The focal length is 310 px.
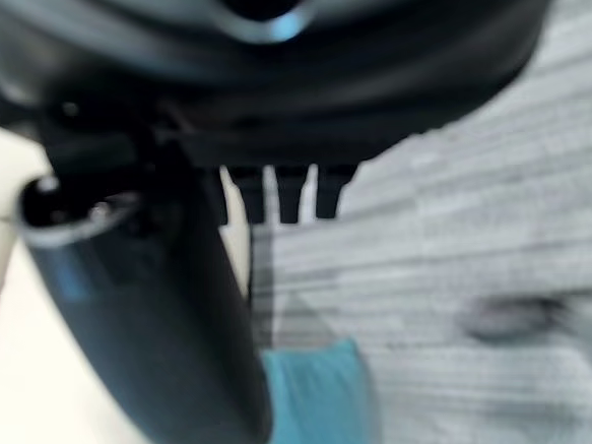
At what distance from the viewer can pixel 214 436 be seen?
0.079 metres

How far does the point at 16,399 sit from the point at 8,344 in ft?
0.512

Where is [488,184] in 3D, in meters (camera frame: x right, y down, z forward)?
(0.376, -0.073, 0.615)

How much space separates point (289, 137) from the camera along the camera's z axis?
6.3 cm

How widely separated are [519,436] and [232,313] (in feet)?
2.143

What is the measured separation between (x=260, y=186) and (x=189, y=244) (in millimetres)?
60

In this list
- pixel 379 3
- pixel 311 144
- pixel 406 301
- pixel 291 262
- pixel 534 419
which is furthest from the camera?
pixel 291 262

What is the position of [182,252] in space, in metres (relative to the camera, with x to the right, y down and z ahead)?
(-0.023, 0.006, 0.061)

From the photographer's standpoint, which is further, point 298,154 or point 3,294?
point 3,294

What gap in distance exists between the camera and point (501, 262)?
0.575 meters

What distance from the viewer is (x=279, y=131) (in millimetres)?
61

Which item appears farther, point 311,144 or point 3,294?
point 3,294

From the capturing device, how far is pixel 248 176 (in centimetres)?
10.7

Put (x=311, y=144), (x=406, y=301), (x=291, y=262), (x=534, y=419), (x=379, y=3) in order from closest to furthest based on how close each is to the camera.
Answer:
(x=379, y=3) → (x=311, y=144) → (x=534, y=419) → (x=406, y=301) → (x=291, y=262)

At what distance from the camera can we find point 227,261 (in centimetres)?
7.6

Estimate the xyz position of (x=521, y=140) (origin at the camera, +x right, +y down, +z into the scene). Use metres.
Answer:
(0.427, -0.154, 0.600)

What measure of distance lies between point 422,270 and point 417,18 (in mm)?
662

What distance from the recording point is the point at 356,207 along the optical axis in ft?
2.511

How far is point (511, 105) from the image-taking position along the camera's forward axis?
2.043 feet

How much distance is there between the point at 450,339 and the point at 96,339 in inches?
25.69

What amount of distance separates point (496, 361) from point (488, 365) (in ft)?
0.045

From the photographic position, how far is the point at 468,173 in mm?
640

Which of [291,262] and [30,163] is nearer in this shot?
[30,163]
